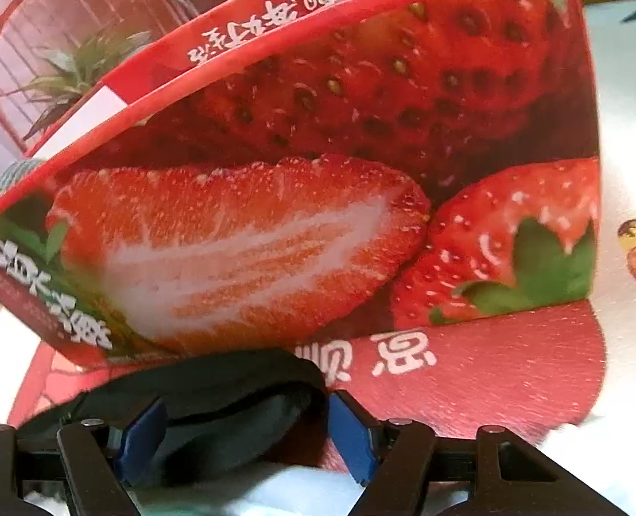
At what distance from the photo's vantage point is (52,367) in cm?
28.2

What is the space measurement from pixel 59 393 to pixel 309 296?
0.707 feet

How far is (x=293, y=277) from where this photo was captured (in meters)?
0.163

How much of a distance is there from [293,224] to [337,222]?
0.015 metres

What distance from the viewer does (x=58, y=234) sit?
158 millimetres

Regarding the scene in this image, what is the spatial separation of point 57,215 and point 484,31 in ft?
0.533

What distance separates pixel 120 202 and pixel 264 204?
0.177 feet

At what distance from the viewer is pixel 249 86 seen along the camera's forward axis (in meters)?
0.108

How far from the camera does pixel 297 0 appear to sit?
281 mm

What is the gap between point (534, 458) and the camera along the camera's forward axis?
73mm

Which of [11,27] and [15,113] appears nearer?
[11,27]

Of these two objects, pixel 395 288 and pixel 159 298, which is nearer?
pixel 395 288

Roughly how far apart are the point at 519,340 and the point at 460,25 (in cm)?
11.9

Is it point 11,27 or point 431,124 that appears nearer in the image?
point 431,124

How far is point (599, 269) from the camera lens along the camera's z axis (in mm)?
159

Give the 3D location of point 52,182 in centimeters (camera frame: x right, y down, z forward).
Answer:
(-9.8, -3.1, 13.7)

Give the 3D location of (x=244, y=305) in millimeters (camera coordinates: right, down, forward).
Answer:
(-31, 20, 179)

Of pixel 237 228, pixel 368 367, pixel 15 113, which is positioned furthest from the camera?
pixel 15 113

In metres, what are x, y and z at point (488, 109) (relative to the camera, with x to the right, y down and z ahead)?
(0.047, -0.040, 0.105)

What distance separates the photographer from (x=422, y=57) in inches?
3.83

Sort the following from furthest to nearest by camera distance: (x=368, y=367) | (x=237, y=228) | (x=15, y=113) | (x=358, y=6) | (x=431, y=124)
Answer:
(x=15, y=113) > (x=368, y=367) > (x=237, y=228) > (x=431, y=124) > (x=358, y=6)

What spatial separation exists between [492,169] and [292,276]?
0.273 ft

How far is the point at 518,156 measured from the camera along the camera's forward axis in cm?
11.4
